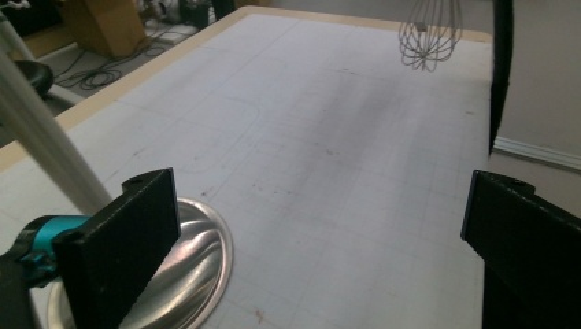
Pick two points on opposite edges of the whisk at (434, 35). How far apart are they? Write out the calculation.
True size: about 11.6 cm
Endpoints: (399, 35), (461, 35)
Size in the image = 461 - 399 = 62 px
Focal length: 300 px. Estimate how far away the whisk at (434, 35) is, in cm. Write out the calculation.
Distance from the camera = focal length * true size / size in the image = 300 * 11.6 / 62 = 56.1 cm
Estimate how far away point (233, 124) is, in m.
0.392
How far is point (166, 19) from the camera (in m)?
2.240
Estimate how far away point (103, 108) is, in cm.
43.5
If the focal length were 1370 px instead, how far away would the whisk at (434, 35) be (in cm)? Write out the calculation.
Distance from the camera = focal length * true size / size in the image = 1370 * 11.6 / 62 = 256.3 cm
